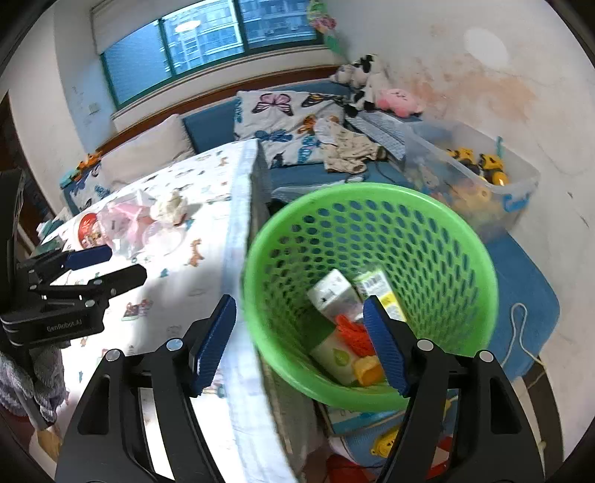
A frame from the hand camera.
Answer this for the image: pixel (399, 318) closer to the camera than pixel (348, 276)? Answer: yes
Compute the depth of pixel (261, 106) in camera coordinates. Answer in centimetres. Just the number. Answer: 102.8
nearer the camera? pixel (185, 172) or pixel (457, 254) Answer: pixel (457, 254)
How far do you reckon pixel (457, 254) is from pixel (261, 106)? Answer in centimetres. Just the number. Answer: 113.2
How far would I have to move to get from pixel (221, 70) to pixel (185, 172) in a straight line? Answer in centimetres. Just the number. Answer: 156.4
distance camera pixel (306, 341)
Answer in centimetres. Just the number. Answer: 35.8
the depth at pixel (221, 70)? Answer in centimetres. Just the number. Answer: 140.9
